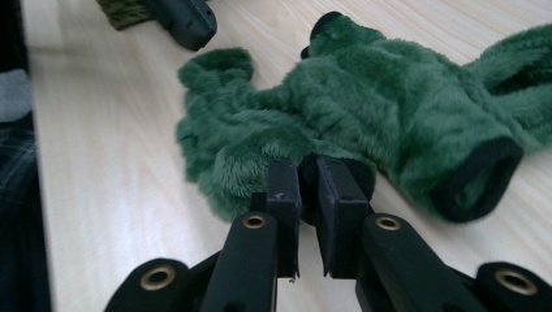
lens-to-garment at (306, 167) distance:
11.1 cm
spatial distance the garment at (306, 167) to the spot at pixel (150, 252):
12.5 cm
camera depth of the spot at pixel (413, 224):
17.2 cm
camera depth of the spot at pixel (396, 16):
27.8 cm
camera range to the spot at pixel (117, 44):
29.0 cm
sensor-to-spot at pixel (119, 143) distance:
22.3 cm
